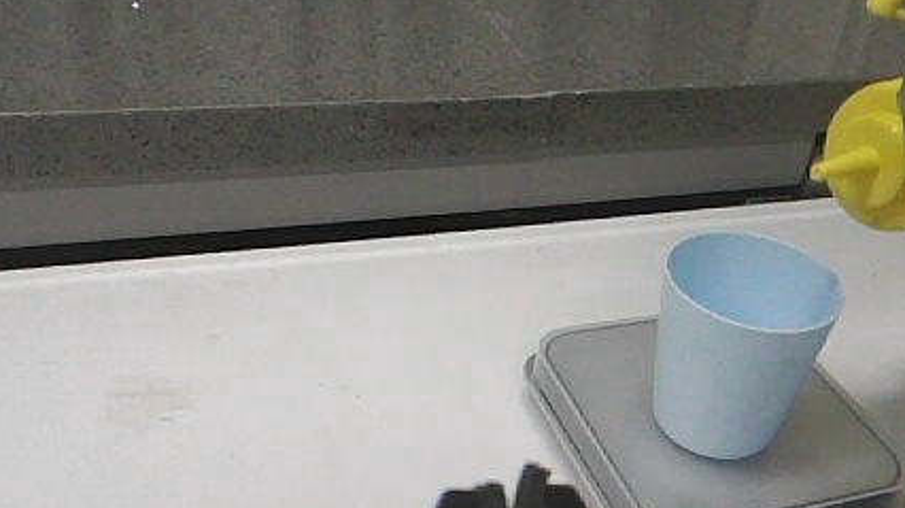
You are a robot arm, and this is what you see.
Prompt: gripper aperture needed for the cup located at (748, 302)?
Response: ~0.066 metres

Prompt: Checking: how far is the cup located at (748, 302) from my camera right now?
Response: ~0.476 metres

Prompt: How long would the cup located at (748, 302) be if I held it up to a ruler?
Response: ~0.100 metres

